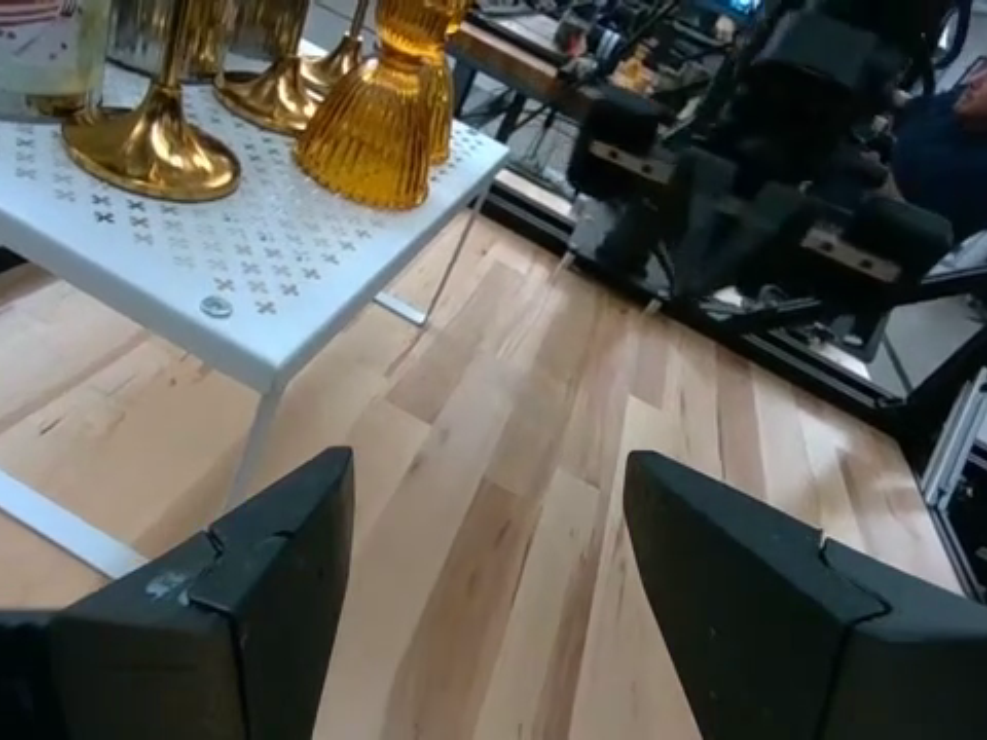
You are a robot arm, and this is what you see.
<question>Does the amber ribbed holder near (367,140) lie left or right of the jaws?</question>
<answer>Left, judging by the image.</answer>
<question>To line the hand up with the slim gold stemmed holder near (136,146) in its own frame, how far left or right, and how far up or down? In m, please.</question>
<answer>Move the gripper 0.124 m to the left and 0.052 m up.</answer>
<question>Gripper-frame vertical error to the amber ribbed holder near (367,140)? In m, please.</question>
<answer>The up/down offset of the amber ribbed holder near (367,140) from the tool axis, in the gripper's frame, is 0.053 m up.</answer>
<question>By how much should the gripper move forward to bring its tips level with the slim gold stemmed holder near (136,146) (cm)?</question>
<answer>That'd be 17.1 cm.</answer>
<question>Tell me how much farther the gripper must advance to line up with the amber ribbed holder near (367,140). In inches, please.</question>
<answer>Approx. 8.8 in.</answer>
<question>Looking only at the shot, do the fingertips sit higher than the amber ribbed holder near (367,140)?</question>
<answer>No.</answer>
